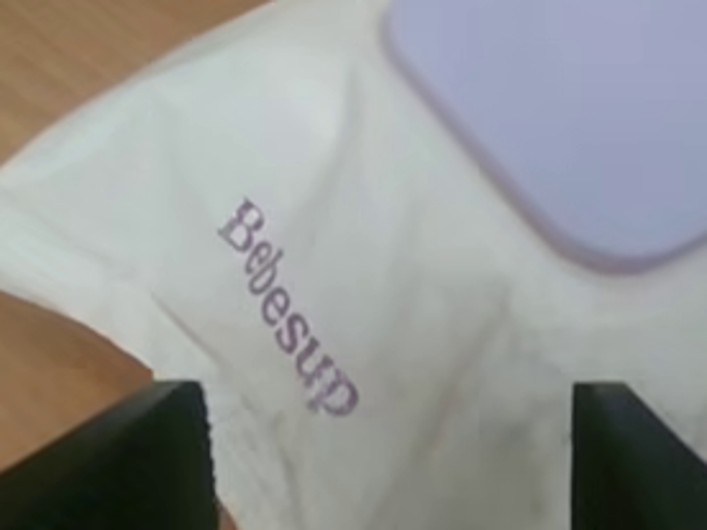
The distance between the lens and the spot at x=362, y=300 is 148mm.
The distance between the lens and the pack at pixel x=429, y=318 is 144mm.
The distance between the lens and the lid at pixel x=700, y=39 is 157mm.
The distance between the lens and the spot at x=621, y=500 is 89mm.
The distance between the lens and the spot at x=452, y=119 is 153mm.
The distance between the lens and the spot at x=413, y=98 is 157mm.
